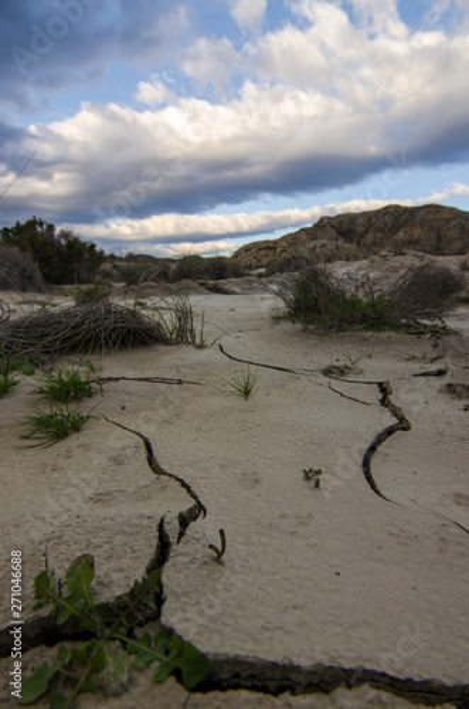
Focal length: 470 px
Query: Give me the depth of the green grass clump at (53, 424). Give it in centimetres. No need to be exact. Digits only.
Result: 103
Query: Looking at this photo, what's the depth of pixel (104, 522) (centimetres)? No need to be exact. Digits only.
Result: 77
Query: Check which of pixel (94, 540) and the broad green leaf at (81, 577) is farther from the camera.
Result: pixel (94, 540)
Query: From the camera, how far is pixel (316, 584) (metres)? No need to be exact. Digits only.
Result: 0.66
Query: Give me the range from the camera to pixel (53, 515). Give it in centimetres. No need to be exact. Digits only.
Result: 79
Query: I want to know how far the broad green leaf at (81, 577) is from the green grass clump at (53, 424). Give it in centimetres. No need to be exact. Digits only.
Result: 48
